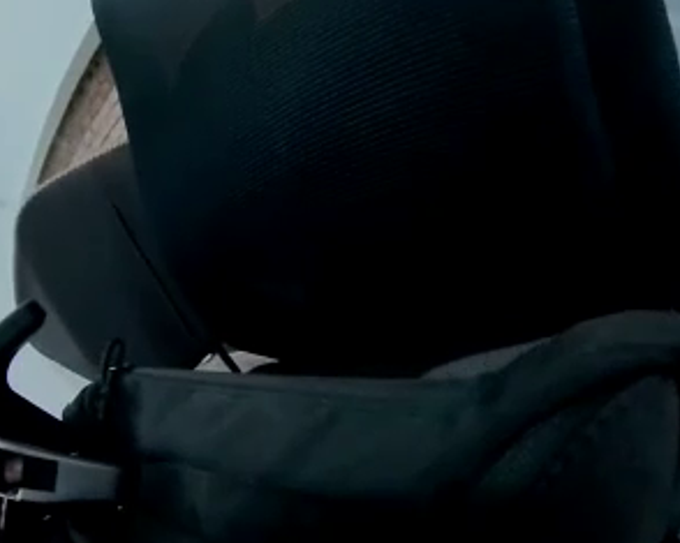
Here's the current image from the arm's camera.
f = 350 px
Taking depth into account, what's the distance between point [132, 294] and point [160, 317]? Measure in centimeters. approx 7.0 cm
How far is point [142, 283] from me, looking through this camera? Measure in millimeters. Roughly 627 mm from the viewpoint.
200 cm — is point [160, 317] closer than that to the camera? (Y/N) Y
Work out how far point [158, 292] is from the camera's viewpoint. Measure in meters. Roughly 0.654 m from the viewpoint.
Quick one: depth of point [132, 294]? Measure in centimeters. Around 61.5 cm.
